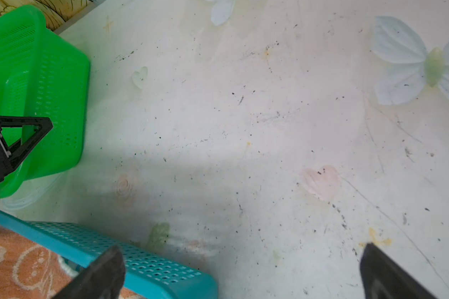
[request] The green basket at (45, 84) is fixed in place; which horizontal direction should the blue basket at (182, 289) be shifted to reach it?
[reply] left
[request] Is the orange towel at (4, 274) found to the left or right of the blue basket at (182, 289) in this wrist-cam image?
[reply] left
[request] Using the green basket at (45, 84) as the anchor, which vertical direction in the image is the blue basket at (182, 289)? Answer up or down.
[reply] down
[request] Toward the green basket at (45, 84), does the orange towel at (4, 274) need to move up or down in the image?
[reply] up
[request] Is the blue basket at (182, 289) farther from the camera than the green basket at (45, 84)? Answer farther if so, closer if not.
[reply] closer
